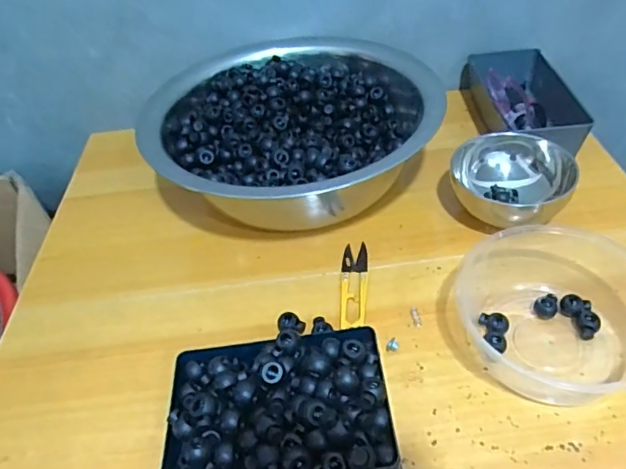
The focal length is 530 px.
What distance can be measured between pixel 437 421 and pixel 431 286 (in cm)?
12.2

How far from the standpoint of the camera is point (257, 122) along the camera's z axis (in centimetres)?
52.4

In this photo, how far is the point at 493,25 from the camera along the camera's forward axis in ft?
2.051

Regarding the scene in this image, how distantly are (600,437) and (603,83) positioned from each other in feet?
1.701

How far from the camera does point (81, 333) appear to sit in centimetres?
44.2

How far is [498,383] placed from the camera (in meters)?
0.372

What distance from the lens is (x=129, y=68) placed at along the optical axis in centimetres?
63.0

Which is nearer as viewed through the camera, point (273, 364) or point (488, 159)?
point (273, 364)

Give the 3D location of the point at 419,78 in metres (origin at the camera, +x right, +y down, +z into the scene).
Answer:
(0.108, -0.158, 0.526)

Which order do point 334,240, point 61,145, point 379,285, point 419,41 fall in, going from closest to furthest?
point 379,285 → point 334,240 → point 419,41 → point 61,145

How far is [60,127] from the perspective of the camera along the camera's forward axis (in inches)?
26.57

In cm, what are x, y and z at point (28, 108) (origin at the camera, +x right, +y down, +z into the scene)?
(-34.1, -15.1, 65.5)

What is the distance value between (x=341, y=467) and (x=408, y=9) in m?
0.505

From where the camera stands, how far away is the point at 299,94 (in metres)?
0.554

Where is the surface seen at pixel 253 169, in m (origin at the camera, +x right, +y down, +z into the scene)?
(-0.054, -0.060, 0.485)

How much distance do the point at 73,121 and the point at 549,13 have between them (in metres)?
0.595

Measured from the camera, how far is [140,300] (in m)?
0.468

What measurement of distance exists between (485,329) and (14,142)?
2.046 ft

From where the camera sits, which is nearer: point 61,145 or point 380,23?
point 380,23

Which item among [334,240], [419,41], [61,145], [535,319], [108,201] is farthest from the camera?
[61,145]

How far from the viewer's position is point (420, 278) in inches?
17.89

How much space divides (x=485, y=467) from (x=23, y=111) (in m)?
0.636

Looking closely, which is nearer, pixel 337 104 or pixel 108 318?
pixel 108 318
